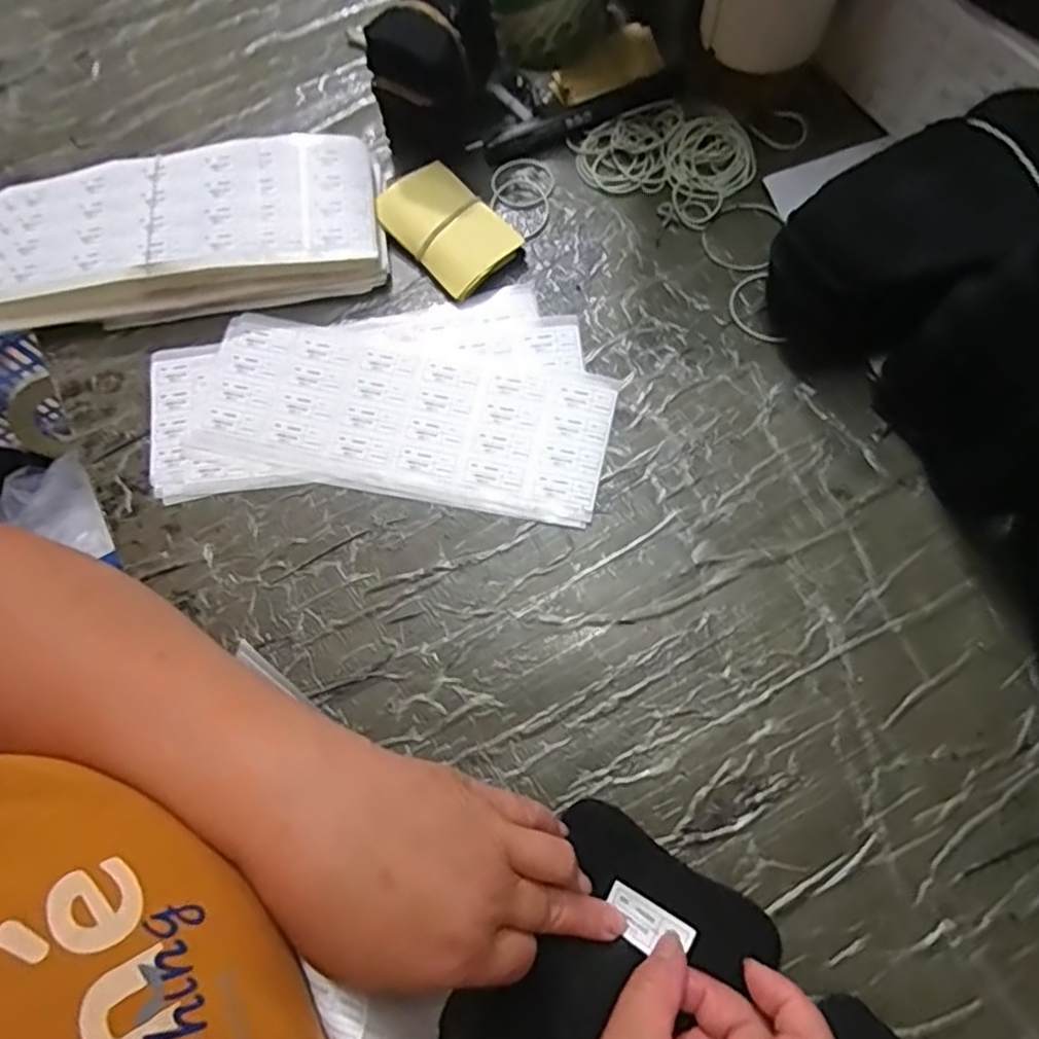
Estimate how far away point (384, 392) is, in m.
0.43
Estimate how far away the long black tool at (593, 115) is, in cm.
47.9
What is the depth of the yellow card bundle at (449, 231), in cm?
45.4
